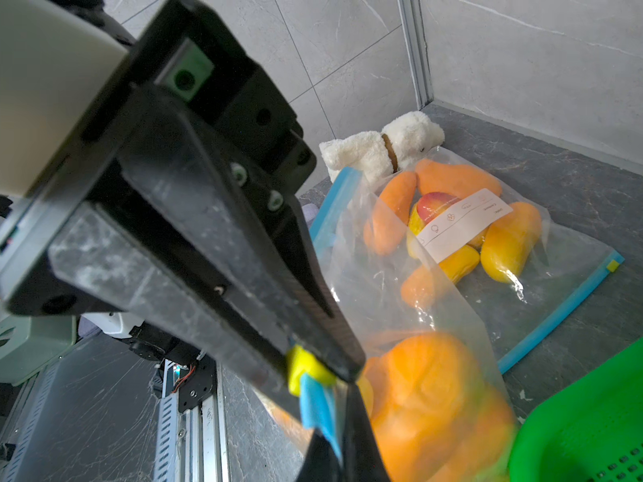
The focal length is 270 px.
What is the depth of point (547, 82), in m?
0.464
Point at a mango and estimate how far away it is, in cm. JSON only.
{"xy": [512, 235], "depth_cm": 35.1}
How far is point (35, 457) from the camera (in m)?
0.522
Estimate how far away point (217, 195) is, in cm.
6.6
